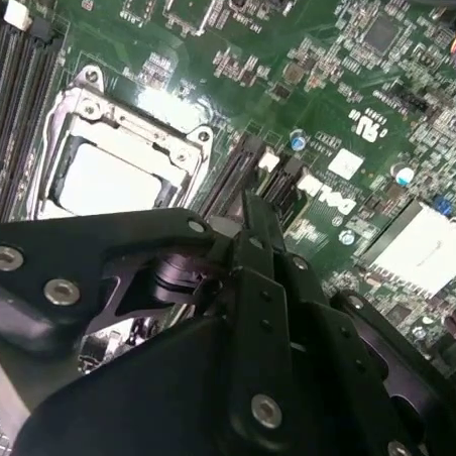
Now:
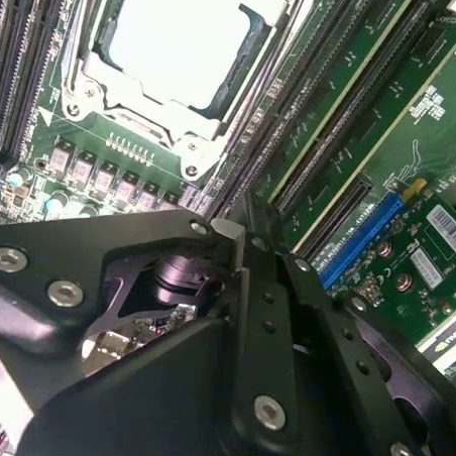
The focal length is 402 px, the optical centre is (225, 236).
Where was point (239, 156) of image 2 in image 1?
hidden
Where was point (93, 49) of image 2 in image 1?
[48, 195]
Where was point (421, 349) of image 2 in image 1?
hidden
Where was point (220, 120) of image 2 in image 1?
hidden
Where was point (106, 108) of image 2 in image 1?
hidden
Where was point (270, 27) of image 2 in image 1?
[178, 184]
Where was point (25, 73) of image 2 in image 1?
[0, 207]
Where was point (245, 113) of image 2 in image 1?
hidden
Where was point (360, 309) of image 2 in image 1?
on the gripper
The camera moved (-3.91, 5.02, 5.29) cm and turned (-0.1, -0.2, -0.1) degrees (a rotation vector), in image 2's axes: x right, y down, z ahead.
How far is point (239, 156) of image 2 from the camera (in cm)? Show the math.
Same point in image 1: hidden, so can't triangulate
Depth ≈ 17.6 cm
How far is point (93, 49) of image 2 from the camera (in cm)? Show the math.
Same point in image 1: (48, 195)
Lens distortion: small
Without the rotation = (48, 195) rotated by (0.1, 0.2, 0.1) degrees = (50, 194)
Parallax in y = 194 - 49 = 145 px
Pixels from centre = 194 - 236 = -42 px
Depth = (focal length × move down - pixels from centre × move ahead) / parallax = (402 × 5.02 - (-42) × 5.29) / 145 = (2018.04 - (-222.18)) / 145 = 2240.22 / 145 = 15.4 cm
